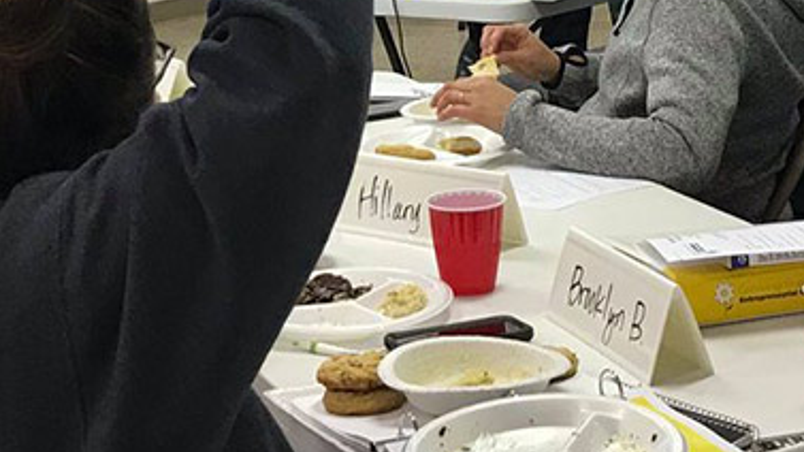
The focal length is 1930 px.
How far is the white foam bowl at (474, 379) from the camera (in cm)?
192.6
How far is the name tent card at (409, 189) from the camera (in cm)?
255.9
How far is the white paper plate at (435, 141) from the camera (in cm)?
297.3
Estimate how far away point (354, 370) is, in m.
1.902
